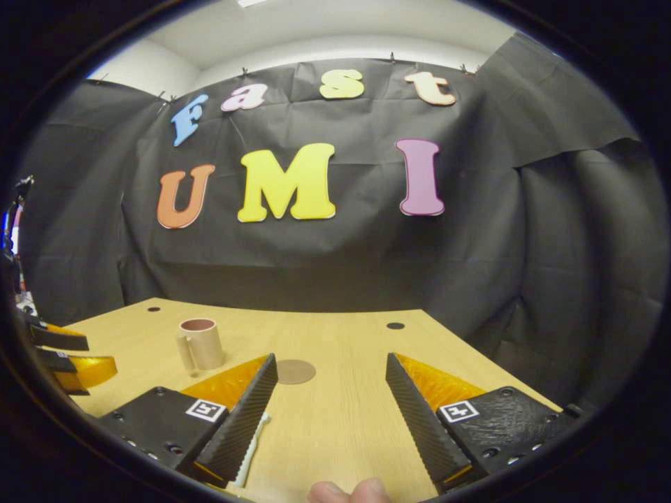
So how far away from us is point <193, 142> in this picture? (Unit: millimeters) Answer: 799 millimeters.
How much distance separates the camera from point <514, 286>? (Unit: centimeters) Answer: 61.5 centimeters.
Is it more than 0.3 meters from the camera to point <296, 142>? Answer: Yes.
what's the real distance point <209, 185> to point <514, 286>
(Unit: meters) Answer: 1.258 meters.
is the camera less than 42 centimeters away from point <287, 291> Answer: No.
